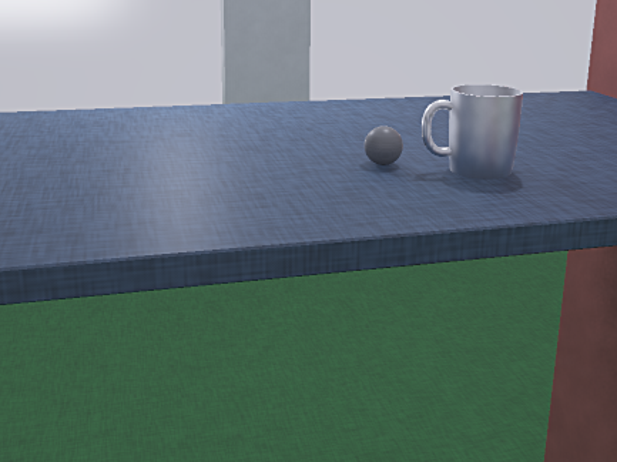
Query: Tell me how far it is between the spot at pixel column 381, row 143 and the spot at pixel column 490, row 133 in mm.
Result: 116 mm.
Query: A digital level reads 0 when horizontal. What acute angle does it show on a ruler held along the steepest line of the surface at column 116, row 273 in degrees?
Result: 90 deg.
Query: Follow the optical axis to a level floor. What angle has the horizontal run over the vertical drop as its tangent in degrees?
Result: 69 deg.
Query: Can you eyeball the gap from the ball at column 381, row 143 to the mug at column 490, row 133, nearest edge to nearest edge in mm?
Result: 26 mm.
